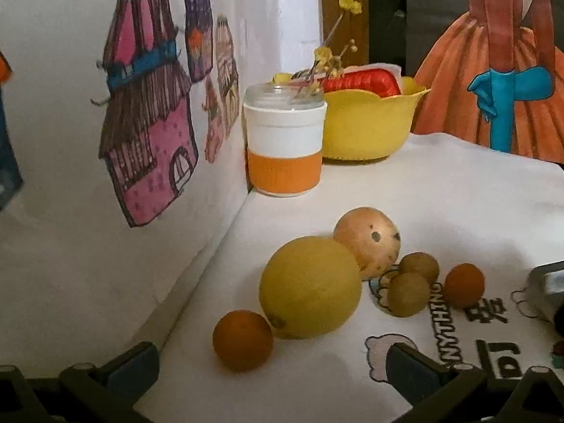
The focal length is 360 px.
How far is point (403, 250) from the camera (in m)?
0.283
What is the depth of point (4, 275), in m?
0.092
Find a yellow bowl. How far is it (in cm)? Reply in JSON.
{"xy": [367, 123], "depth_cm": 37.9}
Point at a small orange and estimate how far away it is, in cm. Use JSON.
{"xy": [242, 346], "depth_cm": 18.1}
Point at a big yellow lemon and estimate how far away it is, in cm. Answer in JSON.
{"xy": [310, 293], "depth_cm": 18.5}
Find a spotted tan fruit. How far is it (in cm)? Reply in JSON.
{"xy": [367, 241], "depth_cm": 23.1}
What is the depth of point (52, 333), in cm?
10.7
